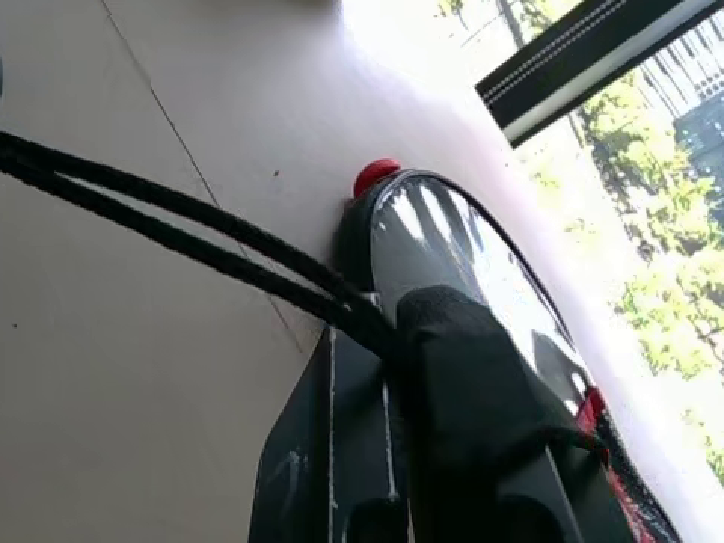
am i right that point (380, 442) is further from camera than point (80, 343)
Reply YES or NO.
NO
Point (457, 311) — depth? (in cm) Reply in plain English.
The camera is separated from point (457, 311) by 7.9 cm.
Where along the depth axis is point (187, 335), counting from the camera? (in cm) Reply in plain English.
The picture puts point (187, 335) at a depth of 15.5 cm.
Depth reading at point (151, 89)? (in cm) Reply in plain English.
Point (151, 89) appears at a camera distance of 19.5 cm.
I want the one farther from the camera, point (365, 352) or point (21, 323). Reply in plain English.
Ranking point (365, 352) and point (21, 323) by depth, the farther comes out as point (21, 323).
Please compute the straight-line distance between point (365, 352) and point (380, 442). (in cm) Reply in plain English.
The distance separating point (365, 352) and point (380, 442) is roughly 1.5 cm.
